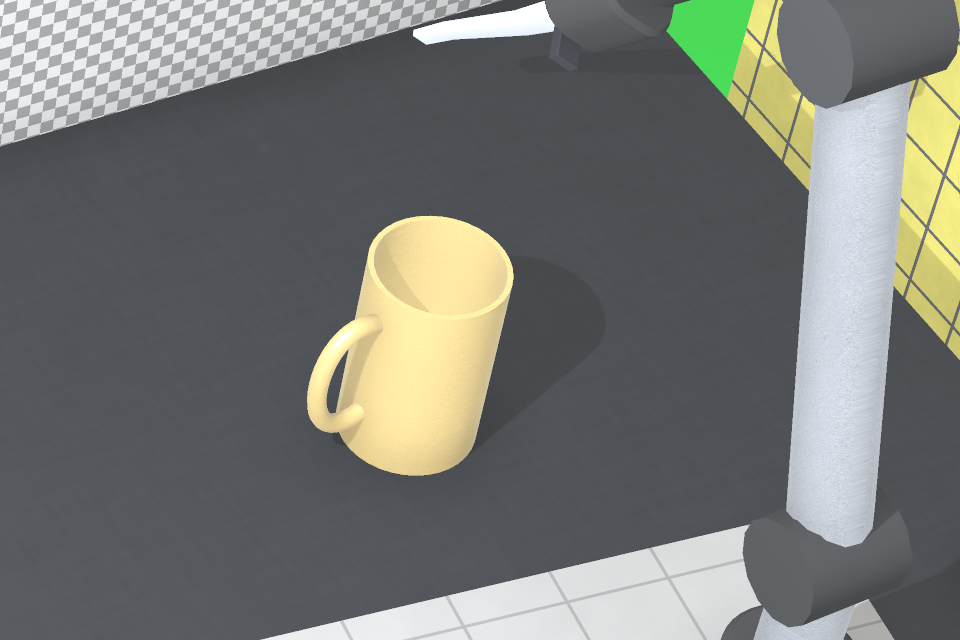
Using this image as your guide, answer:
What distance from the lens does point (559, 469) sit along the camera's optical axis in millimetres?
2226

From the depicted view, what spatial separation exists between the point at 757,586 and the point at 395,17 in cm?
51.7

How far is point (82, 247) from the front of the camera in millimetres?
2284

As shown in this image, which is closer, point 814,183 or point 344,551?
point 814,183

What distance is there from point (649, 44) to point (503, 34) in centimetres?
30.7

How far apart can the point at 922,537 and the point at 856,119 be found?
390 mm

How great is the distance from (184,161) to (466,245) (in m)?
0.229

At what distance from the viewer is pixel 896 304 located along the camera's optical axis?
2358mm

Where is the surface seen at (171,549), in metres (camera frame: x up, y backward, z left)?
(-0.115, -2.142, 0.155)

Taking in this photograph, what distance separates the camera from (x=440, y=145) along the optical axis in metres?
2.389

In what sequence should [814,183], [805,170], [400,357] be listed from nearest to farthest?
[814,183]
[400,357]
[805,170]

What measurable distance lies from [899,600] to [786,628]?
14.4 cm

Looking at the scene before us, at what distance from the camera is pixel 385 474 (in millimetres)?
2203

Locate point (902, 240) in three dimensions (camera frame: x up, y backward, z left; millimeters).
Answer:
(48, -2601, -257)

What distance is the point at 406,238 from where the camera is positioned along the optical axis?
2179 millimetres

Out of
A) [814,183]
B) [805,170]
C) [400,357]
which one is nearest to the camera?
[814,183]

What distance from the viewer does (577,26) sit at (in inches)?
83.71

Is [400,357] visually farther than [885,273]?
Yes

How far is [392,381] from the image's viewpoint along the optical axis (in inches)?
85.12

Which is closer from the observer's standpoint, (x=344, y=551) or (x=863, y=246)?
(x=863, y=246)

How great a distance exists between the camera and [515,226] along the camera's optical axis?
2.352m

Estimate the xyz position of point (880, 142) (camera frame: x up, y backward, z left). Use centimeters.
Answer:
(8.0, -191.6, -18.0)

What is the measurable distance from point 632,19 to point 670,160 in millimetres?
305
